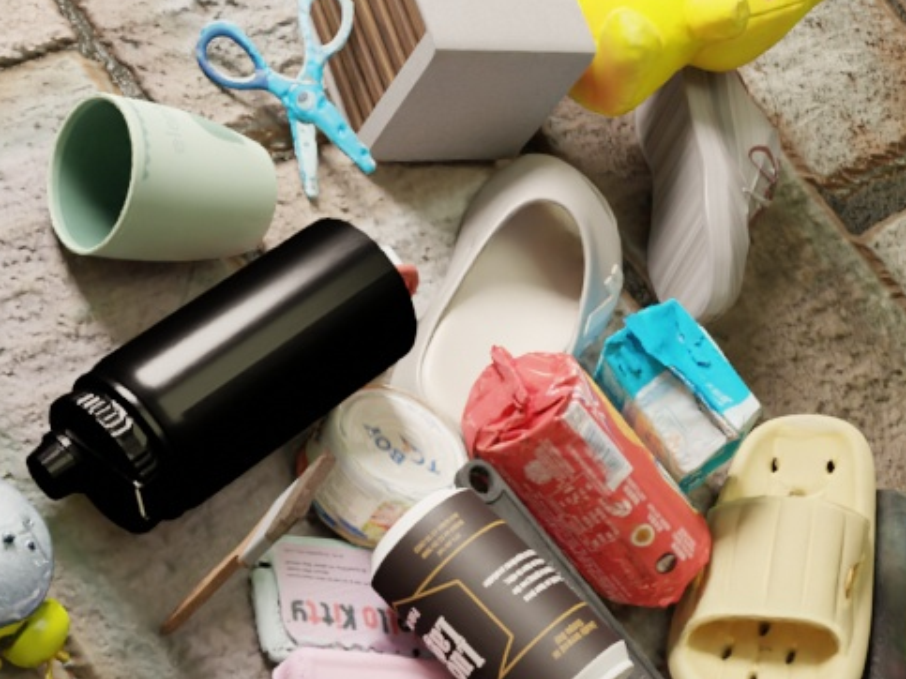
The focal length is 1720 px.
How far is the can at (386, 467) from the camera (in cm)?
92.4
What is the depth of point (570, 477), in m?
0.914
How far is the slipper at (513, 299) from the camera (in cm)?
102.8
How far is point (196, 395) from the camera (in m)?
0.817
